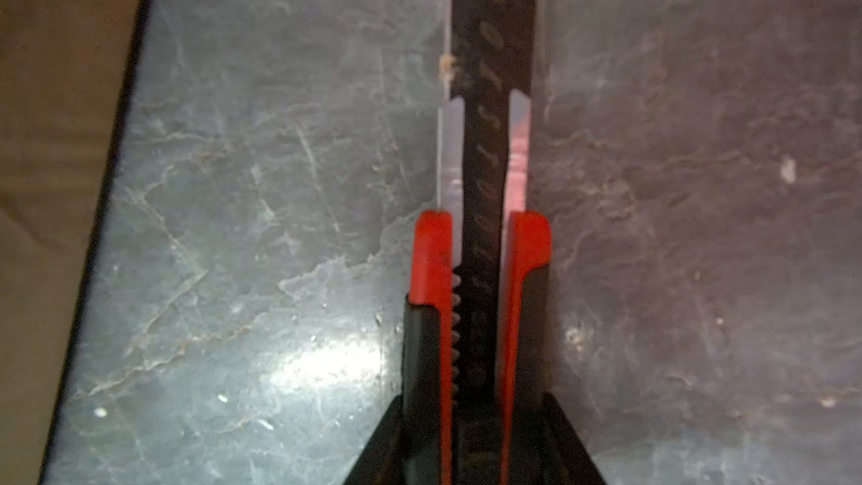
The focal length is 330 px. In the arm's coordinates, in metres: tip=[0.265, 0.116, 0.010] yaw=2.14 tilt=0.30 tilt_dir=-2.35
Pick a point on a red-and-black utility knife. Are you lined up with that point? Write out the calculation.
Red-and-black utility knife: pixel (475, 458)
Going straight down, the gripper lands at: (464, 416)
Gap right in the picture ≈ 0.004 m
Gap up in the picture ≈ 0.002 m
Picture right, in the arm's axes = (cos(yaw), sin(yaw)) = (cos(2.14), sin(2.14)) = (-0.539, 0.842)
Picture up, in the arm's axes = (-sin(yaw), cos(yaw)) = (-0.842, -0.539)
Move = gap right × picture right + gap up × picture up = 0.004 × (-0.539, 0.842) + 0.002 × (-0.842, -0.539) = (-0.004, 0.002) m
Target = tip + move = (0.265, 0.116) + (-0.004, 0.002) = (0.261, 0.118) m
Distance to move = √((-0.004)² + 0.002²) = 0.004 m
Lined up (within 0.02 m)? 0.004 < 0.02, so yes
